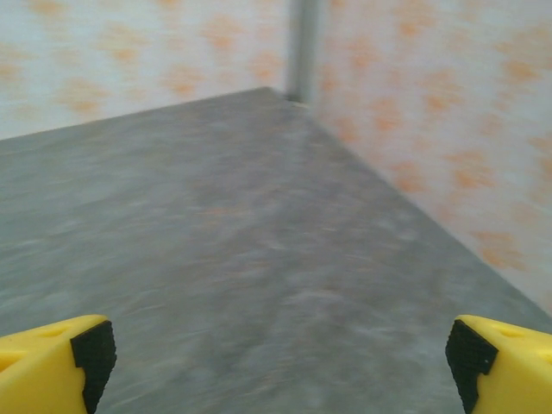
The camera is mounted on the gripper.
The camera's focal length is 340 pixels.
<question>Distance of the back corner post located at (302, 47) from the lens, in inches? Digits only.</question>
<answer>21.9</answer>
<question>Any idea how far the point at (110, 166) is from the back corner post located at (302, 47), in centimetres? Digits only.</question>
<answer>35.5</answer>
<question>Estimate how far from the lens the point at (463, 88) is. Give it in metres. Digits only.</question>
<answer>0.340</answer>
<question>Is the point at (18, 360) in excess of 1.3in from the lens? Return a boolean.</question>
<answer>true</answer>
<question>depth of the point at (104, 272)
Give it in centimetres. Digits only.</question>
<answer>29.6</answer>
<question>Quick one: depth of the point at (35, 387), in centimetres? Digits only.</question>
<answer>6.5</answer>
